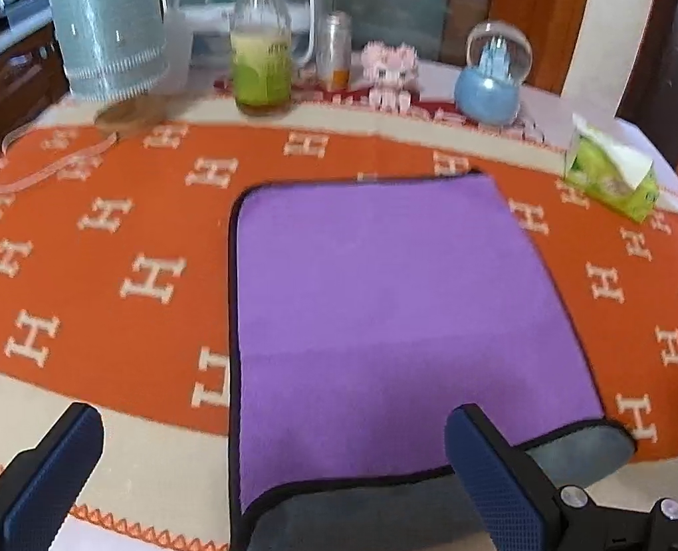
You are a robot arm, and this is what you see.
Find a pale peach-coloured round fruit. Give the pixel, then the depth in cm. No pale peach-coloured round fruit in this image
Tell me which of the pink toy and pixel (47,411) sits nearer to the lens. pixel (47,411)
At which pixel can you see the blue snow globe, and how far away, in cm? (491,74), 51 cm
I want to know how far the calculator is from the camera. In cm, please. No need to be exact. Calculator not found
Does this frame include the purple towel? Yes
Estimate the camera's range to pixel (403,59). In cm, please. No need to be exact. 51
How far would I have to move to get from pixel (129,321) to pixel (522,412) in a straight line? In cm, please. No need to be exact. 31
